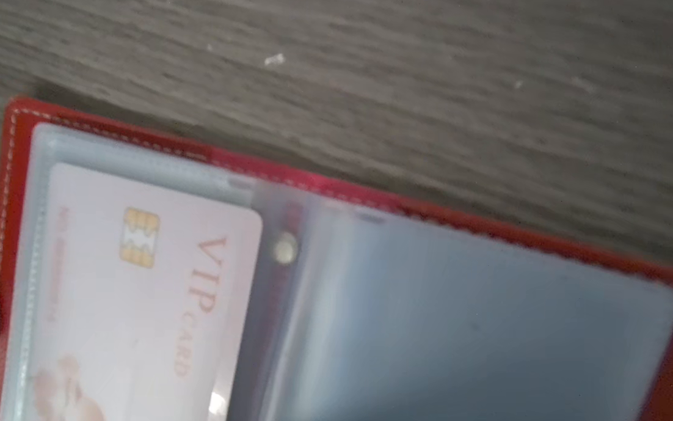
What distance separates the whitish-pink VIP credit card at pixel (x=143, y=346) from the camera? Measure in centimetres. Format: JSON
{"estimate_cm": 8.3}
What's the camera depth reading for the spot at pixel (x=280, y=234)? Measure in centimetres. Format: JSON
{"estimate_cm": 8.3}
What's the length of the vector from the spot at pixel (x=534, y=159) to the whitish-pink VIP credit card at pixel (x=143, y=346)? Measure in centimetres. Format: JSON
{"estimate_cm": 8.6}
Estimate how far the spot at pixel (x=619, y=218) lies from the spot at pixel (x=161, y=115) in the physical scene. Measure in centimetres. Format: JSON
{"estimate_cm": 9.5}
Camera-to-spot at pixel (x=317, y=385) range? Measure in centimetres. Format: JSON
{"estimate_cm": 8.2}
